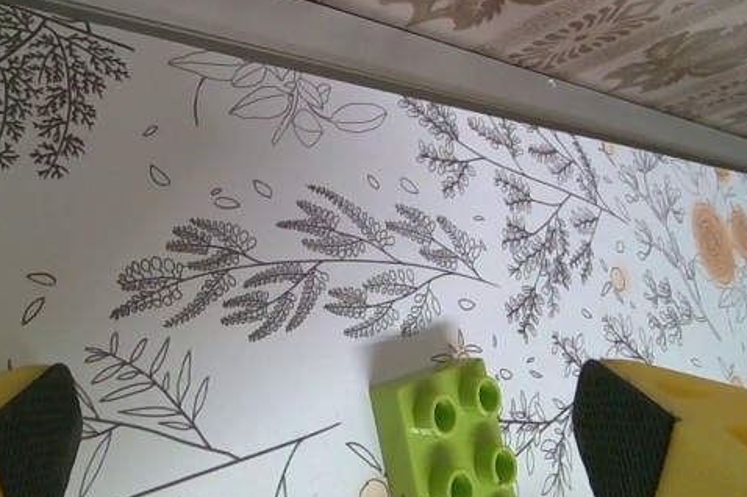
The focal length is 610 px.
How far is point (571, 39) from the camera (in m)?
0.241
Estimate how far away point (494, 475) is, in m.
0.138
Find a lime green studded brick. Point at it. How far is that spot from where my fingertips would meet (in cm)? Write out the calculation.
Where the fingertips would meet: at (324, 390), depth ≈ 9.4 cm
Lime green studded brick: at (457, 457), depth ≈ 13.9 cm
Forward = object depth − fingertip depth = 13.9 − 9.4 = 4.5 cm
Right of the fingertips ≈ 3.1 cm
Down from the fingertips ≈ 3.2 cm
Straight-line distance = √(forward² + right² + down²) = √(4.5² + 3.1² + 3.2²) = 6.3 cm
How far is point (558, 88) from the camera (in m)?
0.273
